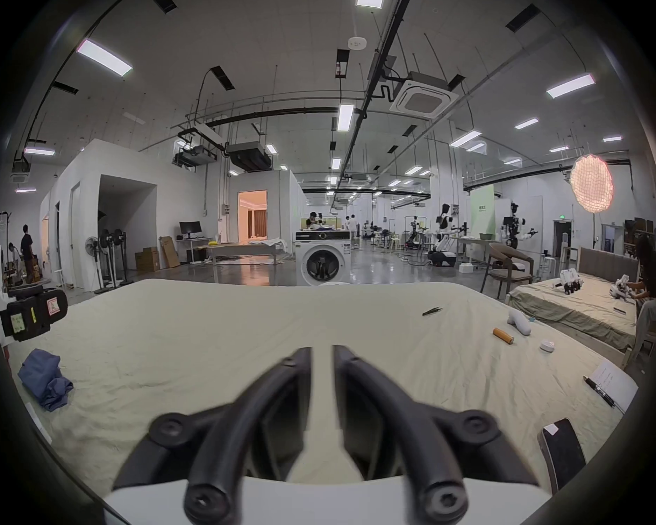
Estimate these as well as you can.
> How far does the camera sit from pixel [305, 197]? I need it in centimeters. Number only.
793.9
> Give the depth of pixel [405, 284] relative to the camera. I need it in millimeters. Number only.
983
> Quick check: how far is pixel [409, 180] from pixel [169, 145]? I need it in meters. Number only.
9.393
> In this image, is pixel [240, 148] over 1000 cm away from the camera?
no
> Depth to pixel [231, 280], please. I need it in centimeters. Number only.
348.9
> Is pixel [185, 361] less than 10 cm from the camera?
no
